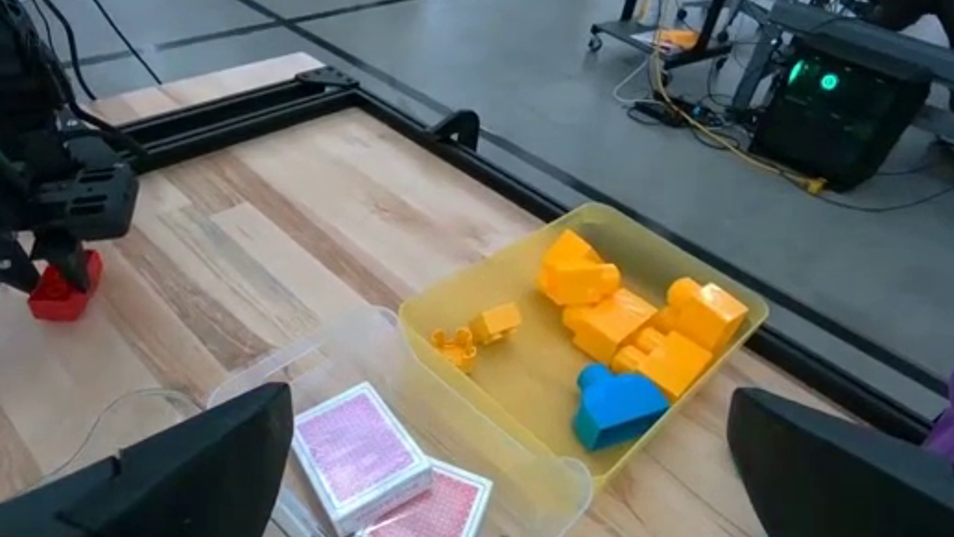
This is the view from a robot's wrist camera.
Looking at the picture, what's the actual width of the pink-backed card at <366, 462>?
A) 21 mm B) 64 mm C) 36 mm D) 12 mm

B

Of the pink-backed card at <366, 462> and the yellow tray at <521, 384>, which has the smaller depth?
A) the yellow tray B) the pink-backed card

B

